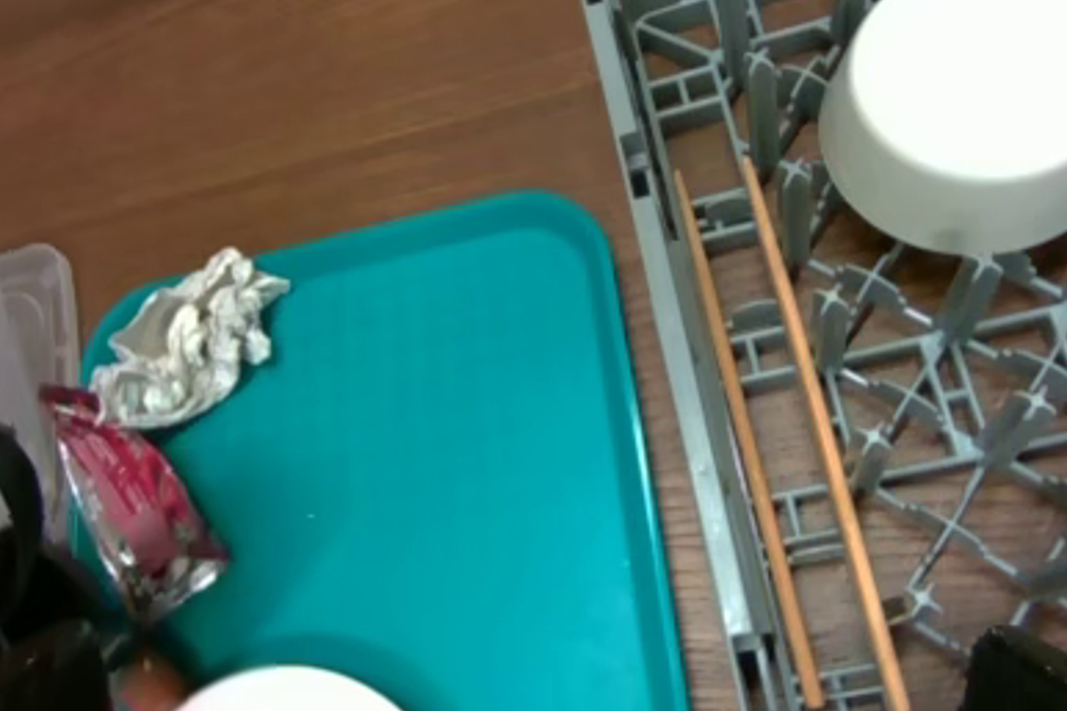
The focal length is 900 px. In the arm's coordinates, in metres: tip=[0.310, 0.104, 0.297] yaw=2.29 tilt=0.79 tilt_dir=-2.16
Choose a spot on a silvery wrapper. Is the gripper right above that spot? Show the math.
Silvery wrapper: pixel (197, 336)
Where the gripper would land: (720, 655)
Offset right in the picture ~ -0.256 m
Offset up in the picture ~ 0.154 m
Picture right, in the arm's axes = (cos(yaw), sin(yaw)) = (cos(2.29), sin(2.29)) = (-0.659, 0.752)
Picture up, in the arm's axes = (-sin(yaw), cos(yaw)) = (-0.752, -0.659)
Move = offset right * picture right + offset up * picture up = -0.256 * (-0.659, 0.752) + 0.154 * (-0.752, -0.659) = (0.053, -0.294) m
Goal = tip + move = (0.310, 0.104) + (0.053, -0.294) = (0.363, -0.190) m
Length of the move = sqrt(0.053**2 + (-0.294)**2) = 0.299 m
Lined up (within 0.02 m)? 0.299 >= 0.02, so no
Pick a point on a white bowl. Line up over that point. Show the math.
White bowl: pixel (979, 100)
Where the gripper would land: (720, 655)
Offset right in the picture ~ 0.110 m
Offset up in the picture ~ 0.192 m
Picture right, in the arm's axes = (cos(yaw), sin(yaw)) = (cos(2.29), sin(2.29)) = (-0.659, 0.752)
Picture up, in the arm's axes = (-sin(yaw), cos(yaw)) = (-0.752, -0.659)
Move = offset right * picture right + offset up * picture up = 0.110 * (-0.659, 0.752) + 0.192 * (-0.752, -0.659) = (-0.217, -0.044) m
Goal = tip + move = (0.310, 0.104) + (-0.217, -0.044) = (0.093, 0.060) m
Length of the move = sqrt((-0.217)**2 + (-0.044)**2) = 0.221 m
Lined up before moving (within 0.02 m)? 0.221 >= 0.02, so no
